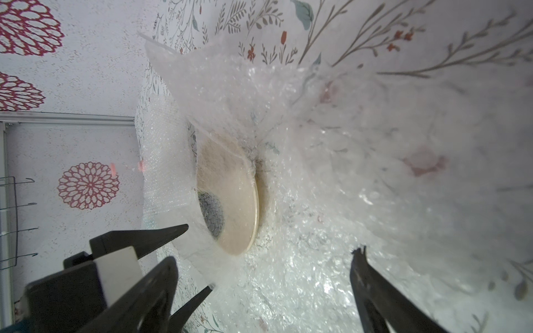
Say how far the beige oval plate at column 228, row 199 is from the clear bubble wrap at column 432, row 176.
21.4 cm

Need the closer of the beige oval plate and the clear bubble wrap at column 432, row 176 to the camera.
the clear bubble wrap

